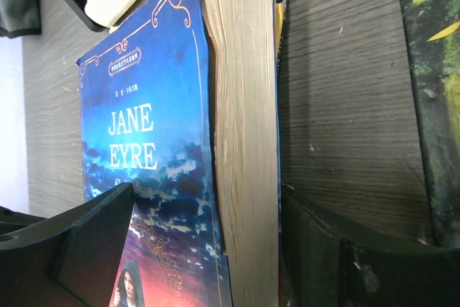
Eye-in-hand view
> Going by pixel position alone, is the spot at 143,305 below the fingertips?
yes
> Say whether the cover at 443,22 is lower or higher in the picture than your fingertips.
higher
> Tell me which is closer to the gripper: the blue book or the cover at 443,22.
the blue book
